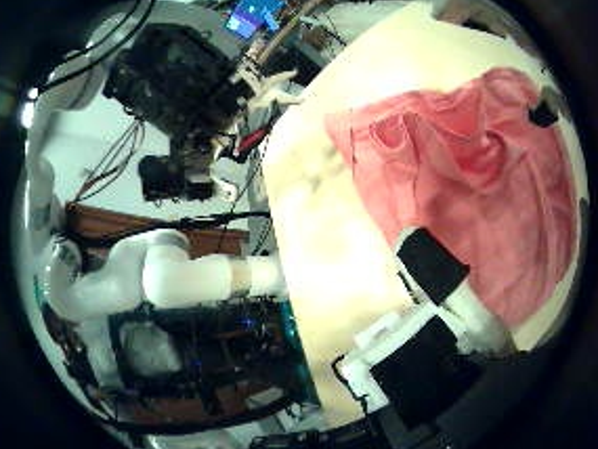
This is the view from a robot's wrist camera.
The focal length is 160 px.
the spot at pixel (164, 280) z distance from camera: 199 mm
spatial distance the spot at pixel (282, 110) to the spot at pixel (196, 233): 1432 mm
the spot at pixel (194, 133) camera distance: 131 mm
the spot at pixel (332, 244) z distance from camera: 266 mm
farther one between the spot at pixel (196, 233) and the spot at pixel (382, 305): the spot at pixel (196, 233)
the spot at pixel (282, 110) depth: 996 mm
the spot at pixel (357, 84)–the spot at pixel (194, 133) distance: 323 mm
